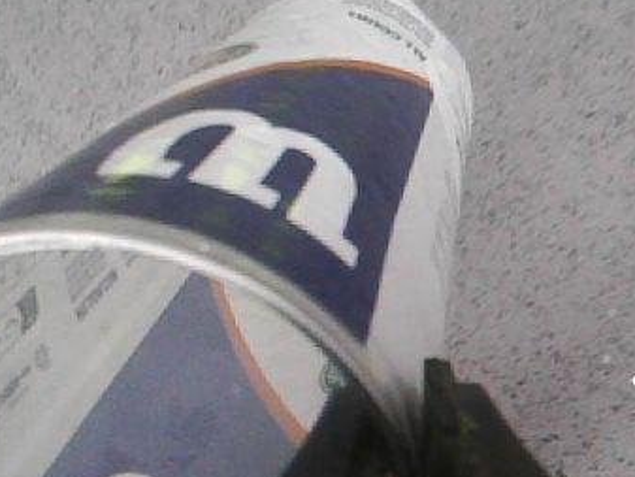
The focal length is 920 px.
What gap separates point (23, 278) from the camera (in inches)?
5.84

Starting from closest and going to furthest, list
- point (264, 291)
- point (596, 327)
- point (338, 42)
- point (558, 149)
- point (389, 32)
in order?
1. point (264, 291)
2. point (338, 42)
3. point (389, 32)
4. point (596, 327)
5. point (558, 149)

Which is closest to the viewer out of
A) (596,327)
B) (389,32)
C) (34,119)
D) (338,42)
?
(338,42)

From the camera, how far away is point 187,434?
163 millimetres

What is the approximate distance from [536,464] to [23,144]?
0.343 metres

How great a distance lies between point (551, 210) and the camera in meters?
0.361

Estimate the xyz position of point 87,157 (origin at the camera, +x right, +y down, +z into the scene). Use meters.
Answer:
(-0.032, -0.011, 0.132)

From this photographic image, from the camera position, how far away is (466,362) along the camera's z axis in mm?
349

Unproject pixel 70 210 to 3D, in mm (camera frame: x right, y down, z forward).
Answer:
(-29, -3, 112)

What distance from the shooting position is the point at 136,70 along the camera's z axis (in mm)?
403

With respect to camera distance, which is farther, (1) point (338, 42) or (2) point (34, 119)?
(2) point (34, 119)

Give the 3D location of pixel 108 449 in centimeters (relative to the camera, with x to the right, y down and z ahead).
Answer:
(-3.5, 3.5, 16.0)

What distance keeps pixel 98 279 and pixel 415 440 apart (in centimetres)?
6.9

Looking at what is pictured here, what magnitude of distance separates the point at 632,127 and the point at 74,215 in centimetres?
30.3

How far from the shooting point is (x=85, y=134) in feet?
1.304

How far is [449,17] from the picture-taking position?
391mm

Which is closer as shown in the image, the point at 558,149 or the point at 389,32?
the point at 389,32

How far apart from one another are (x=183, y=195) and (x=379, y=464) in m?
0.041

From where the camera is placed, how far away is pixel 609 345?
343 millimetres

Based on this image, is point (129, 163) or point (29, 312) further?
point (29, 312)

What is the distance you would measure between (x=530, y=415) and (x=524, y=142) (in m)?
0.110

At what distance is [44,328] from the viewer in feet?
0.504

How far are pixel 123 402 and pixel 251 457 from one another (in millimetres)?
24
